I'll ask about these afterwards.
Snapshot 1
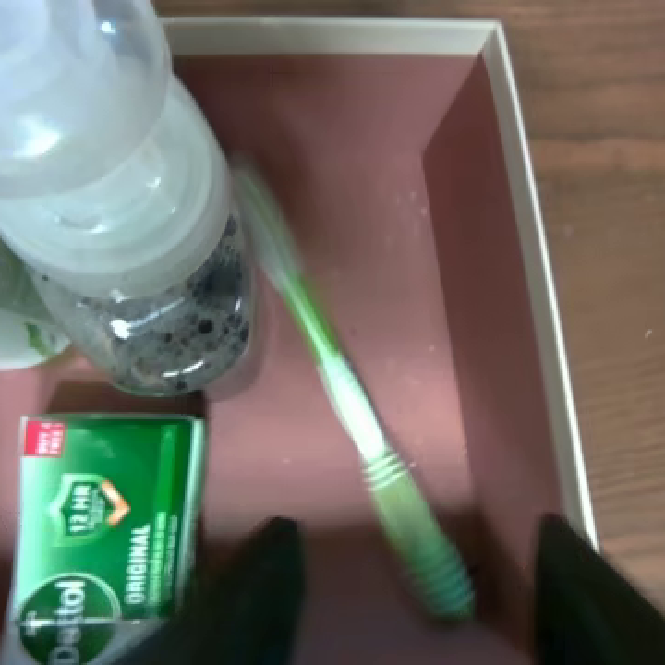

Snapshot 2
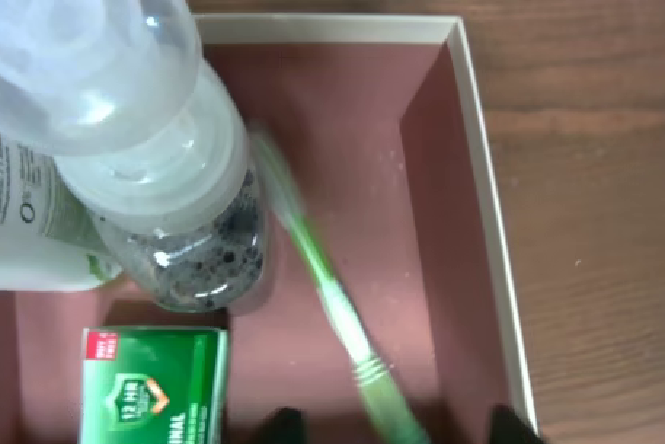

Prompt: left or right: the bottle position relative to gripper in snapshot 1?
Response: left

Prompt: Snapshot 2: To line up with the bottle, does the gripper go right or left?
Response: left

